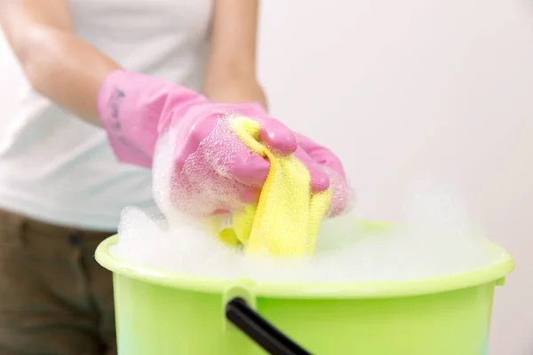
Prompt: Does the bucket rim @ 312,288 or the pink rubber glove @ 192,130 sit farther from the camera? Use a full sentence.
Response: Of the bucket rim @ 312,288 and the pink rubber glove @ 192,130, the more distant from the viewpoint is the pink rubber glove.

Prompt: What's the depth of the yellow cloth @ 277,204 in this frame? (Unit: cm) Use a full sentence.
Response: The yellow cloth @ 277,204 appears at a camera distance of 64.8 cm.

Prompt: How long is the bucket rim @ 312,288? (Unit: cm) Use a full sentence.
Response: The maximum extent of the bucket rim @ 312,288 is roughly 27.4 cm.

